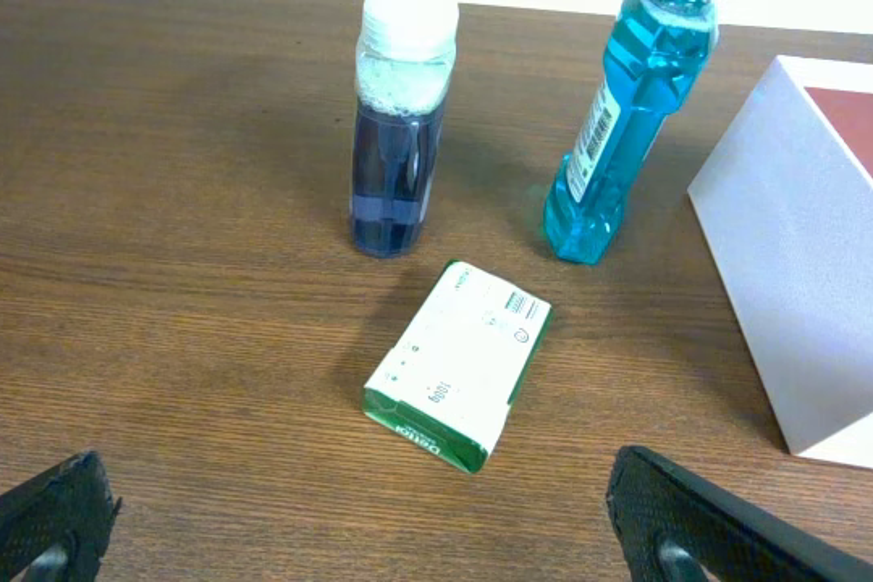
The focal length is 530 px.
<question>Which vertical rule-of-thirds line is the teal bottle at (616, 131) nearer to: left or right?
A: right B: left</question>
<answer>A: right</answer>
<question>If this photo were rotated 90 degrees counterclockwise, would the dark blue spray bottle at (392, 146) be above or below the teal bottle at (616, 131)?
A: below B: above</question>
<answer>A: below</answer>
